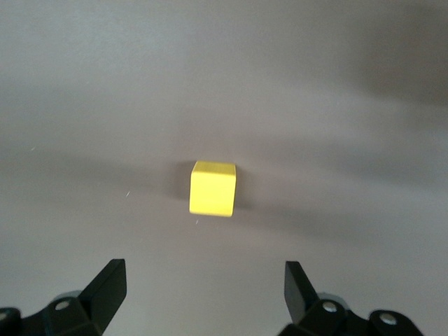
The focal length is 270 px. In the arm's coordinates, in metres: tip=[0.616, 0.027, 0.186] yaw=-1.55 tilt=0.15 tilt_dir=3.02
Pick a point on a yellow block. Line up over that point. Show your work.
Yellow block: at (213, 178)
Going straight down, the gripper lands at: (217, 188)
Gap right in the image ~ -0.004 m
Gap up in the image ~ 0.011 m
Image right, in the arm's axes = (cos(yaw), sin(yaw)) = (cos(-1.55), sin(-1.55)) = (0.021, -1.000)
Image up, in the arm's axes = (-sin(yaw), cos(yaw)) = (1.000, 0.021)
Move = gap right * image right + gap up * image up = -0.004 * (0.021, -1.000) + 0.011 * (1.000, 0.021) = (0.011, 0.004) m
New position = tip + move = (0.616, 0.027) + (0.011, 0.004) = (0.627, 0.031) m
Distance to move = sqrt(0.011**2 + 0.004**2) = 0.012 m
Lined up already (within 0.02 m)? 0.012 < 0.02, so yes
